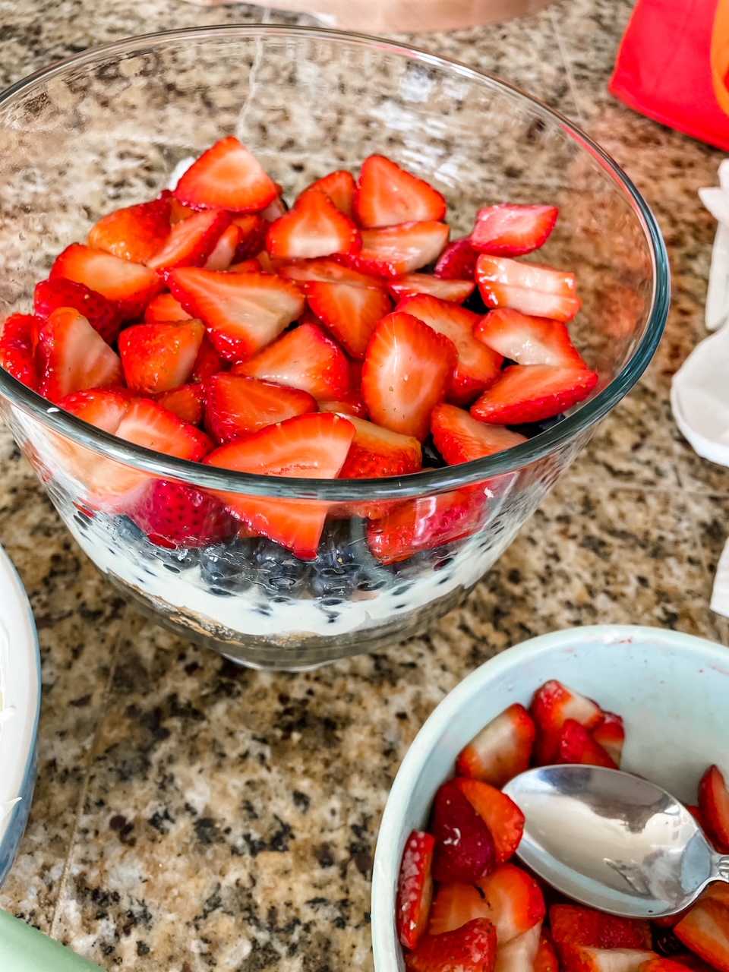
The range from the camera to the halved strawberry seen at (288, 459) is 33.8 cm.
The spot at (615, 794) and the halved strawberry seen at (288, 459) sit about 14.7 cm from each other.
The spot at (615, 794) is at a depth of 37.9 cm.
Between the spot at (339, 568) and the spot at (660, 654), the one lying at greater depth is the spot at (660, 654).
Taking depth into account, the spot at (660, 654) and the spot at (64, 721) are 19.5 cm apart.
